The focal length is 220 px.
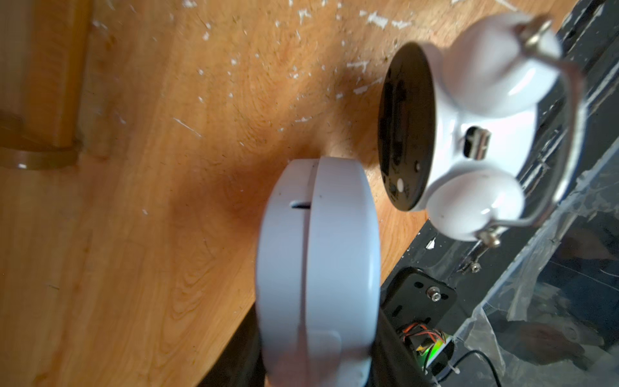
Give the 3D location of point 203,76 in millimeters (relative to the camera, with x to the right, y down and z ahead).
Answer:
(-74, -70, 146)

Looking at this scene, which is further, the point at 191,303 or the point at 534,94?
the point at 191,303

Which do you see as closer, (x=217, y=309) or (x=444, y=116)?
(x=444, y=116)

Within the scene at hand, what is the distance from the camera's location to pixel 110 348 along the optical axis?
0.204 metres

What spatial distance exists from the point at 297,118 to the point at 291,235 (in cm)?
11.0

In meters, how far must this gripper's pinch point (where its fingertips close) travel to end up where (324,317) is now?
0.033

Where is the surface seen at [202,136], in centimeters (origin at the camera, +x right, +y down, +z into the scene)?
(-8.0, -3.4, 15.7)

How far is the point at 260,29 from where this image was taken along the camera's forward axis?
0.142 meters

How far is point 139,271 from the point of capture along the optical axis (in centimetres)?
18.4

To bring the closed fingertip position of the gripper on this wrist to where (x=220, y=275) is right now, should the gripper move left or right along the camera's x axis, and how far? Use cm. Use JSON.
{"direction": "left", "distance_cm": 8.3}

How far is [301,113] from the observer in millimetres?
160

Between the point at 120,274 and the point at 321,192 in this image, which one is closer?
the point at 321,192

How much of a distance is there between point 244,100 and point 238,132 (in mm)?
21

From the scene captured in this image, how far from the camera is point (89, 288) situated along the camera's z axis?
0.183 m

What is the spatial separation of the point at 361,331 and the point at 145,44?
189 millimetres

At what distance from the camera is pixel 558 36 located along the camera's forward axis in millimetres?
166

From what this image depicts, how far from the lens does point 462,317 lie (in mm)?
212

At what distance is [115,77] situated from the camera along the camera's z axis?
0.462ft

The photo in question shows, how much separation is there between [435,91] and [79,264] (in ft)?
0.893

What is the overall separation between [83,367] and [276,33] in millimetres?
329

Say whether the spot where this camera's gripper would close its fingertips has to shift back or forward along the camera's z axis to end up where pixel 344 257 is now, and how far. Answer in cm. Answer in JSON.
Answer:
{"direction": "back", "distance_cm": 2.9}

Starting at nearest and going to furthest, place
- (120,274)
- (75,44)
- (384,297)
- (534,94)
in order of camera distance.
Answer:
(534,94)
(75,44)
(120,274)
(384,297)

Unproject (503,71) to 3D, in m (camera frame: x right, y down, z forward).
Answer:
(0.063, -0.036, 0.071)

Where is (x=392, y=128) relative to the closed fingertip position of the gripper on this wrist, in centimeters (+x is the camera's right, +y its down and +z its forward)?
(4.9, -8.4, 3.8)

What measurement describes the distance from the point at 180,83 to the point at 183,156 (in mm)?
47

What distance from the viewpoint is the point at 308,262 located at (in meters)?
0.066

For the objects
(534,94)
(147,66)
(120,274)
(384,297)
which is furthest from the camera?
(384,297)
